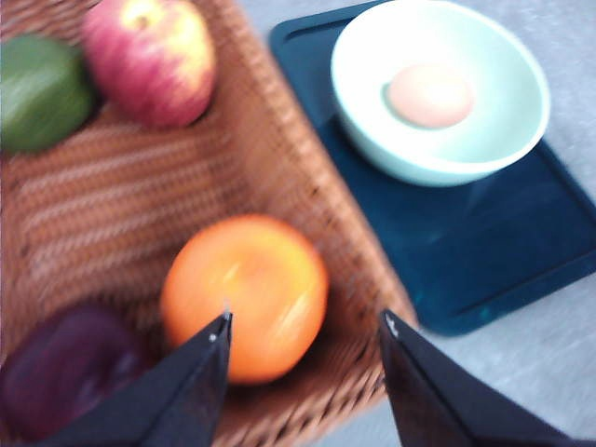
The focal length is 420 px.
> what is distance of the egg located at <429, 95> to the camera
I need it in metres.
approx. 0.323 metres
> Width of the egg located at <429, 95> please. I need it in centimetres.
approx. 6.4 centimetres
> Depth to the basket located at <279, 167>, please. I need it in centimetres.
approx. 24.1 centimetres
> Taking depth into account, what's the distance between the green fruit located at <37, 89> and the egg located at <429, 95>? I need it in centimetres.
approx. 25.7 centimetres
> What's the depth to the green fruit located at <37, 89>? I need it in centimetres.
approx. 22.8 centimetres
